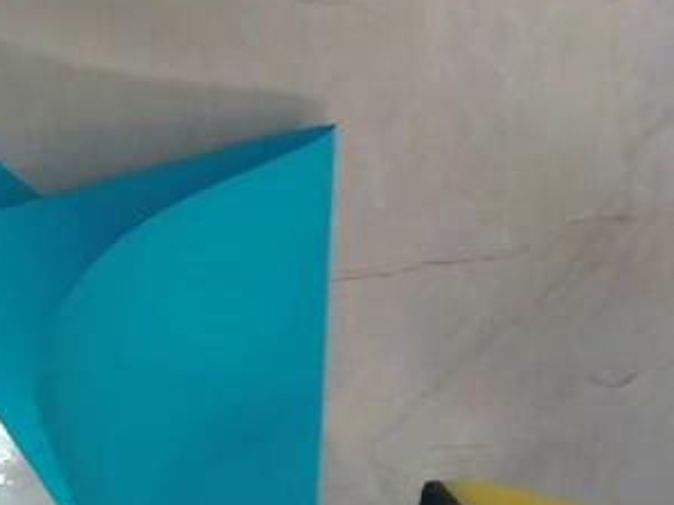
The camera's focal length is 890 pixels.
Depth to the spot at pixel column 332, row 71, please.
159 mm.
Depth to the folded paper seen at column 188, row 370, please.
160 mm.
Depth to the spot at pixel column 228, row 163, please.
151 mm.
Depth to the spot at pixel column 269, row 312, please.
168 mm.
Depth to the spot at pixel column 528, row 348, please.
230 mm.
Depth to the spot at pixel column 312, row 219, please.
167 mm.
